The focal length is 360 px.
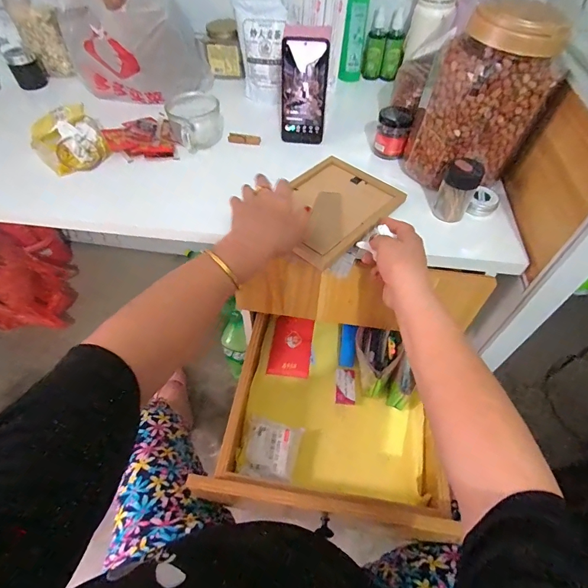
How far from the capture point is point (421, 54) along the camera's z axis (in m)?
0.63

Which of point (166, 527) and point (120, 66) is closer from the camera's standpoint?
point (166, 527)

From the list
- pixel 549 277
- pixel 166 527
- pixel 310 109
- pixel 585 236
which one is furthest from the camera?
pixel 310 109

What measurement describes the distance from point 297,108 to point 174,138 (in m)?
0.23

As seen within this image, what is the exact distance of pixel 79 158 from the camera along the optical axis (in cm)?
63.1

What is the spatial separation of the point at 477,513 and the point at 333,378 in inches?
17.61

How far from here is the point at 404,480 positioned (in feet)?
2.03

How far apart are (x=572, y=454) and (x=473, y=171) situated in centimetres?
111.8

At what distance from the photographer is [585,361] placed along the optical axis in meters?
1.14

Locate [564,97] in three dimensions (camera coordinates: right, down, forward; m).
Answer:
(0.361, -0.262, 0.484)

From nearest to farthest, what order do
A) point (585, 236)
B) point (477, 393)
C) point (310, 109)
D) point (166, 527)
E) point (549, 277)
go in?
point (477, 393) < point (585, 236) < point (549, 277) < point (166, 527) < point (310, 109)

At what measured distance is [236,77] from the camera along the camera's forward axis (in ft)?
2.87

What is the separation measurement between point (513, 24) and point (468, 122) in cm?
11.1

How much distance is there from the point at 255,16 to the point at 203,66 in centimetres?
19.2

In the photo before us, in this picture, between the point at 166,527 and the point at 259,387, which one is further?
the point at 259,387

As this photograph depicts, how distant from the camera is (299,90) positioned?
63.0 centimetres

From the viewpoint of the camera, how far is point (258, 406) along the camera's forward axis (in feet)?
2.26

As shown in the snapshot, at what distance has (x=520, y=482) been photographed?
10.56 inches

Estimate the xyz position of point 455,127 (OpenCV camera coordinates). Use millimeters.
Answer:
(227, -234, 510)

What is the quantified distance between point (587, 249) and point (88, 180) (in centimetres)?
75.3

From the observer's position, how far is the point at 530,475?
0.27 meters

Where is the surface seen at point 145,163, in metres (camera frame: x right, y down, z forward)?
(-0.270, -0.237, 0.657)

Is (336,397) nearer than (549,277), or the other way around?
(549,277)
